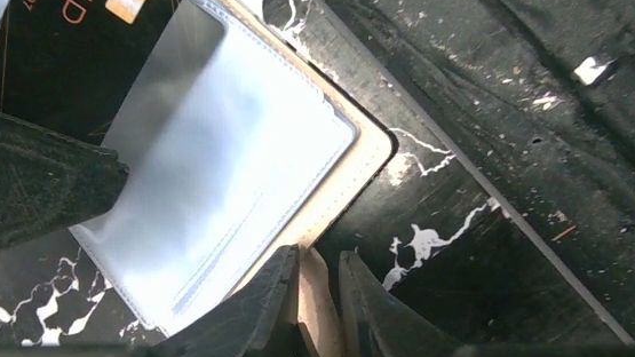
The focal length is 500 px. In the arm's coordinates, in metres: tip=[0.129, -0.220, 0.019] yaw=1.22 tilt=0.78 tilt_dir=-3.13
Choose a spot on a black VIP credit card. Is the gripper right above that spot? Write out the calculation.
Black VIP credit card: pixel (93, 6)
Spot straight below the gripper: (319, 257)
Error right in the image ≈ -0.062 m
Error up in the image ≈ 0.074 m
Image right, in the arm's axes = (cos(yaw), sin(yaw)) = (cos(1.22), sin(1.22)) = (0.344, 0.939)
Image up, in the arm's axes = (-sin(yaw), cos(yaw)) = (-0.939, 0.344)
Move = error right × image right + error up × image up = -0.062 × (0.344, 0.939) + 0.074 × (-0.939, 0.344) = (-0.091, -0.033) m
New position = tip + move = (0.129, -0.220) + (-0.091, -0.033) = (0.038, -0.253) m
Length of the move = √((-0.091)² + (-0.033)²) = 0.097 m
Lined up (within 0.02 m)? 0.097 ≥ 0.02, so no
